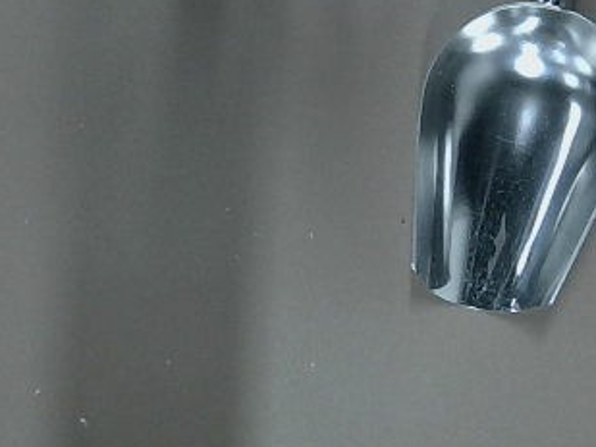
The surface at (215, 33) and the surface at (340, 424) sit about 205 mm from each other.
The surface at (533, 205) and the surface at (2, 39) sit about 274 mm from each other.
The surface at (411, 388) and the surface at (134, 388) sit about 136 mm from each other.
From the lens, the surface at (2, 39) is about 459 mm away.
